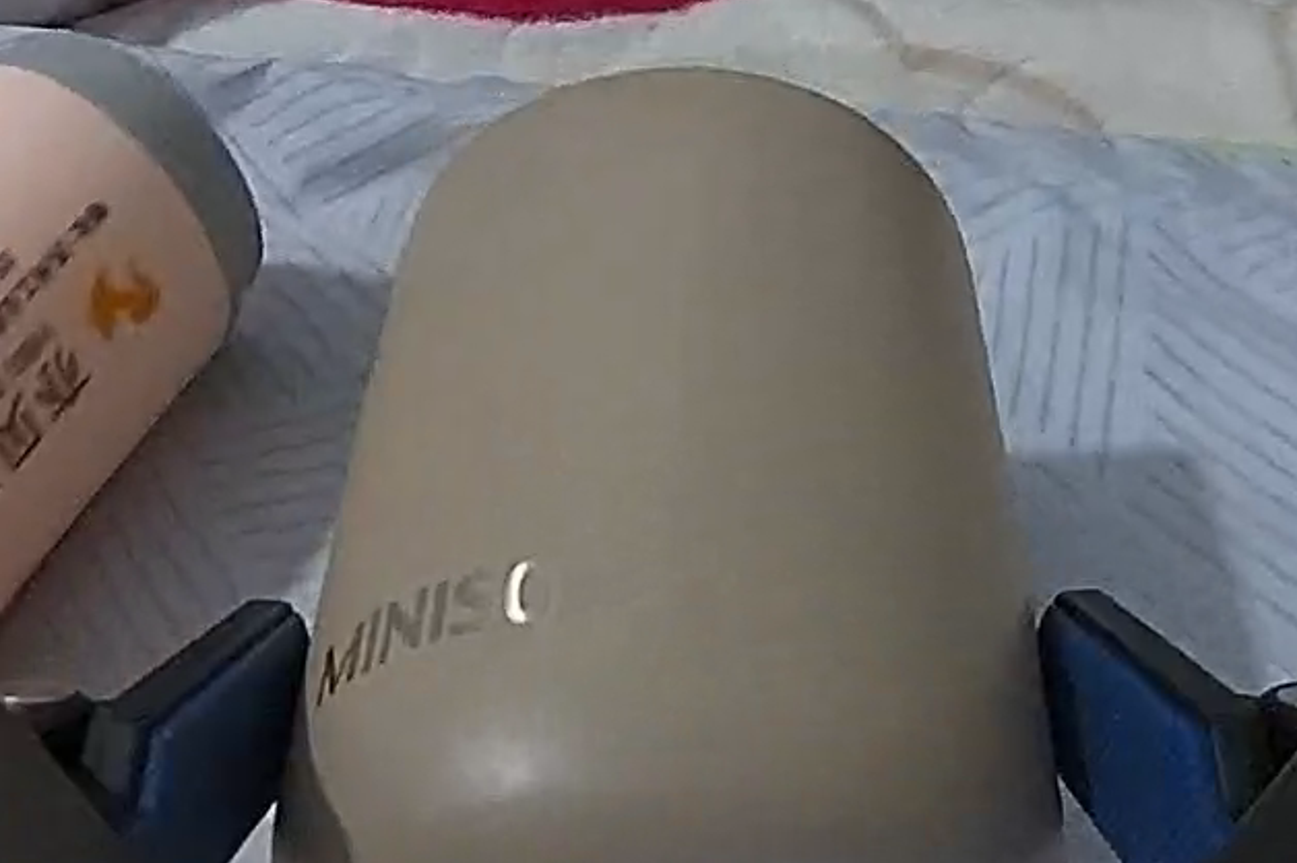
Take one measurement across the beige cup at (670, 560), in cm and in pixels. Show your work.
Physical size ≈ 5.9 cm
Opposite edges: (325, 560), (1029, 560)
Size in the image = 1029 − 325 = 704 px
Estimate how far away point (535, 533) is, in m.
0.115
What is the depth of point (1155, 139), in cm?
30.1
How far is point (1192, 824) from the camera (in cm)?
9.8
